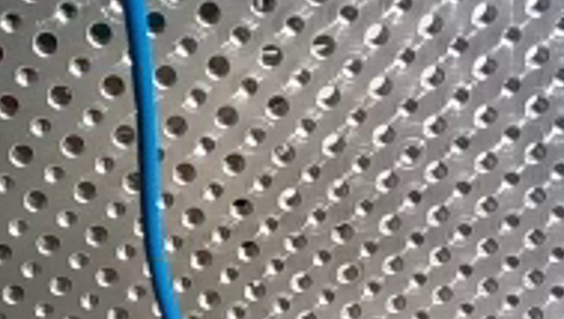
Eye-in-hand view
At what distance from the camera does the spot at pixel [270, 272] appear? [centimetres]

Approx. 37.8 cm.

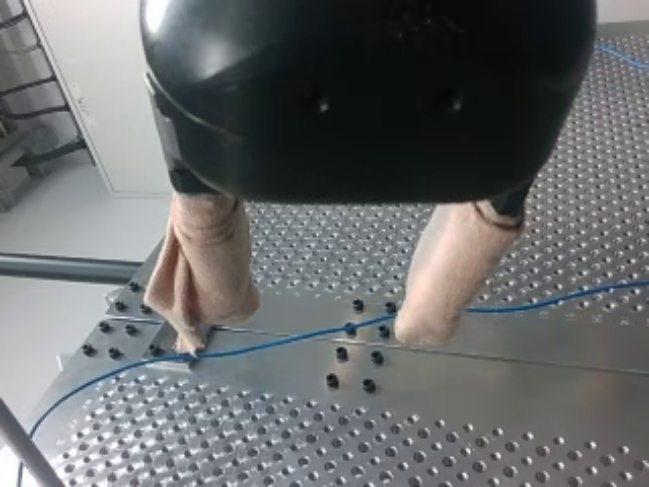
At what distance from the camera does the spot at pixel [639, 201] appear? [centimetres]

Approx. 62.3 cm.

